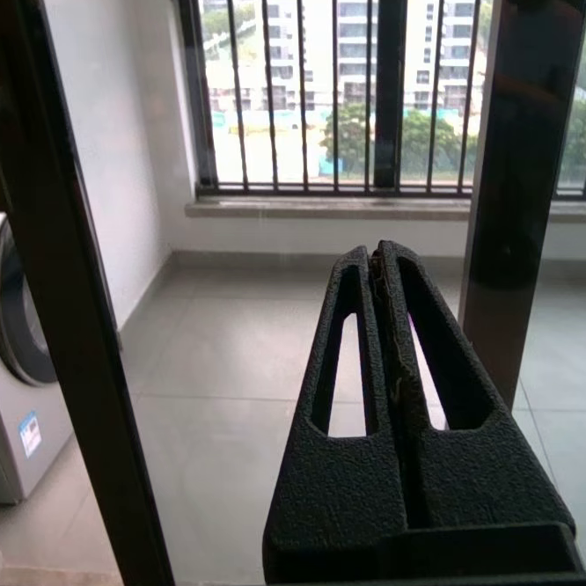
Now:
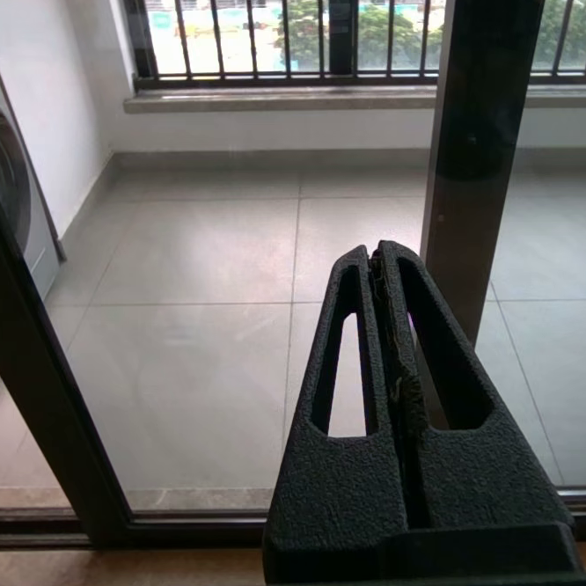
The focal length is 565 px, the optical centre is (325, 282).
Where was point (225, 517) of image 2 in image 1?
out of view
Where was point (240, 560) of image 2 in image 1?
out of view
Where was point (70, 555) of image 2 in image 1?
out of view
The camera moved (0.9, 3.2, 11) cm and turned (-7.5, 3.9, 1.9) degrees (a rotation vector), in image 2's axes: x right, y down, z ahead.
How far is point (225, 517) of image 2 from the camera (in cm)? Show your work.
In image 1: out of view, so can't triangulate
Depth by eye ≈ 103.3 cm
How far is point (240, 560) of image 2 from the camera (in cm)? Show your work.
In image 1: out of view, so can't triangulate
Depth by eye ≈ 104.5 cm
